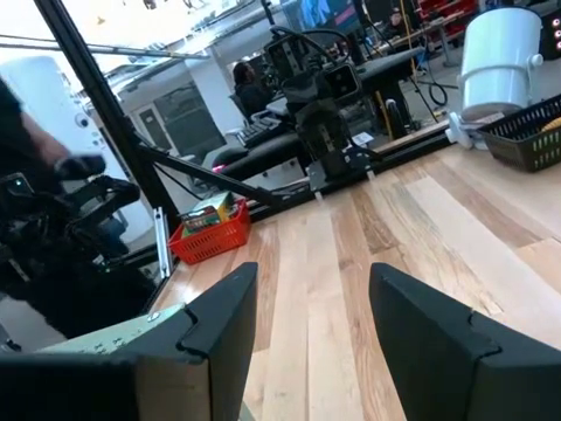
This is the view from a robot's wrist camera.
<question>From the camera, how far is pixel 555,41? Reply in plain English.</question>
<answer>The z-distance from the camera to pixel 555,41 is 408.3 centimeters.</answer>
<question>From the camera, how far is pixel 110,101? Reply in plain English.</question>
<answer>The z-distance from the camera to pixel 110,101 is 71.9 centimeters.</answer>
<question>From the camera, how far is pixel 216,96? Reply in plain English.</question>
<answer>The z-distance from the camera to pixel 216,96 is 499.5 centimeters.</answer>
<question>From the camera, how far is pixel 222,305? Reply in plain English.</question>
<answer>The z-distance from the camera to pixel 222,305 is 7.7 centimeters.</answer>
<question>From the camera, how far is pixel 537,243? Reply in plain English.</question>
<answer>The z-distance from the camera to pixel 537,243 is 37.1 centimeters.</answer>
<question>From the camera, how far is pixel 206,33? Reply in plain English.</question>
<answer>The z-distance from the camera to pixel 206,33 is 483.2 centimeters.</answer>
